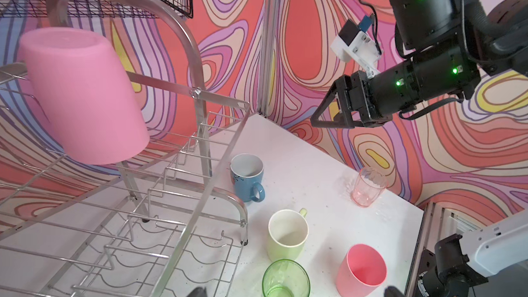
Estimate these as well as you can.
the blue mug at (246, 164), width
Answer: Roughly 7.3 cm.
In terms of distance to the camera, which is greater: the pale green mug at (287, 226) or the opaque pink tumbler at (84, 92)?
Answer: The pale green mug.
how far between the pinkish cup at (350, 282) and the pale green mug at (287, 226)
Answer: Roughly 16.4 cm.
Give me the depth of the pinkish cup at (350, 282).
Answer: Roughly 41.1 cm.
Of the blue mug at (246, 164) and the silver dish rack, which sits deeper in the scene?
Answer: The blue mug.
